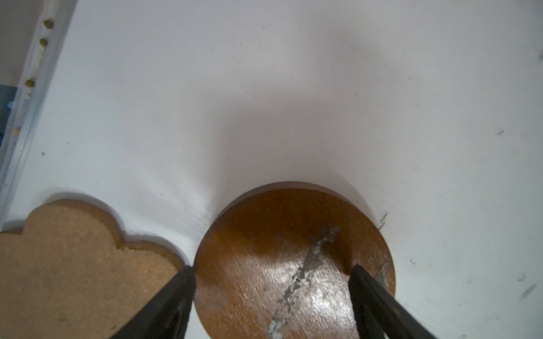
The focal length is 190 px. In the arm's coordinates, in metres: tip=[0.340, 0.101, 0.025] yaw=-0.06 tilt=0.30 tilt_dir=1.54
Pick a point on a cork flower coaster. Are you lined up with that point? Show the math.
Cork flower coaster: pixel (73, 264)
Where the gripper would land: (268, 265)
Error right in the picture ≈ -0.111 m
Error up in the picture ≈ -0.005 m
Picture right, in the arm's axes = (cos(yaw), sin(yaw)) = (cos(-0.06), sin(-0.06)) = (0.998, -0.060)
Picture up, in the arm's axes = (-sin(yaw), cos(yaw)) = (0.060, 0.998)
Move = error right * picture right + error up * picture up = -0.111 * (0.998, -0.060) + (-0.005) * (0.060, 0.998) = (-0.111, 0.002) m
New position = tip + move = (0.340, 0.101) + (-0.111, 0.002) = (0.229, 0.103) m
Length of the move = sqrt((-0.111)^2 + 0.002^2) = 0.111 m
Lined up (within 0.02 m)? 0.111 >= 0.02, so no
